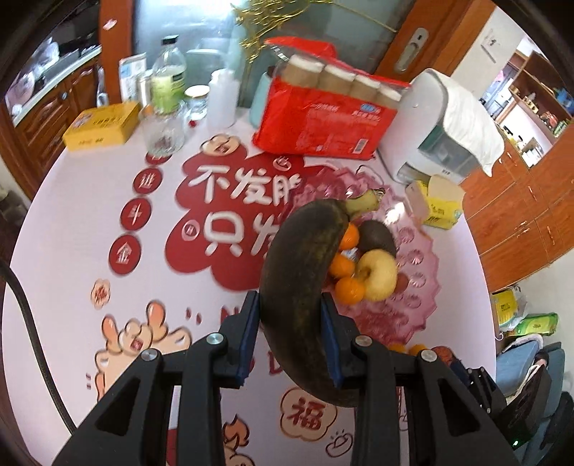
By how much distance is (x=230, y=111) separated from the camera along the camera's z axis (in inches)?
15.32

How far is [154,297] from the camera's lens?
24.2 centimetres

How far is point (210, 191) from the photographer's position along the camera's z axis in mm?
335

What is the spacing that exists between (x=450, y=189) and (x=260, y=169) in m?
0.446

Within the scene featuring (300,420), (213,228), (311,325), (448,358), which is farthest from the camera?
(213,228)

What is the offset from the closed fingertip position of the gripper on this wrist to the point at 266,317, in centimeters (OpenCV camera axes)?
(-1.0, 0.5, -1.7)

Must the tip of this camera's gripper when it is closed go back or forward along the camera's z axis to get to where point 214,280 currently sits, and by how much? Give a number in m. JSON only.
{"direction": "forward", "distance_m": 0.146}

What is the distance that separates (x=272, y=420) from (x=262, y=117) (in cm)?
47.0

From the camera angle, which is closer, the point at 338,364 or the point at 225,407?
the point at 338,364

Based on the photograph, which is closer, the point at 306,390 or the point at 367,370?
the point at 367,370

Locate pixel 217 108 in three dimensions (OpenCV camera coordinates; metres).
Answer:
(-0.135, -0.270, 0.368)

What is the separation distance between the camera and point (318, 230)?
0.112m

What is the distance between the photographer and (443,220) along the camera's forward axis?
429 millimetres

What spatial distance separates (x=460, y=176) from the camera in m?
0.430

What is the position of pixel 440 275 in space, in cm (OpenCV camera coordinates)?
(34.3, 7.2, 39.6)

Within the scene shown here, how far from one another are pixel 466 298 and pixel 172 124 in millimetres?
742

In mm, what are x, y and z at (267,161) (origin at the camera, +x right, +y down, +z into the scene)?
(-33, -154, 398)

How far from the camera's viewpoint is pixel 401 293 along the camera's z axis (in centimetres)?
30.9

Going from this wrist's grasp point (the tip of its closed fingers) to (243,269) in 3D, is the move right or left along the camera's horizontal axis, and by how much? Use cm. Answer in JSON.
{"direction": "left", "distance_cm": 5.7}

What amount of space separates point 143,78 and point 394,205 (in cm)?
57.0

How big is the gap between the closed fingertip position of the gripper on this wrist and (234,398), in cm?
18.6

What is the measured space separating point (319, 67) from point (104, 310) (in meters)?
0.476

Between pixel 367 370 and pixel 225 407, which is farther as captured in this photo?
pixel 225 407

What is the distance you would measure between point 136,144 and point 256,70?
0.317 meters

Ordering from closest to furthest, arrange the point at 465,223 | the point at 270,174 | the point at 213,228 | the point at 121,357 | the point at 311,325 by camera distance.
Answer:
the point at 311,325 → the point at 121,357 → the point at 213,228 → the point at 270,174 → the point at 465,223

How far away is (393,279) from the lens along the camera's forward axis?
27.0cm

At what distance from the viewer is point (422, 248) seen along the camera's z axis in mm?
330
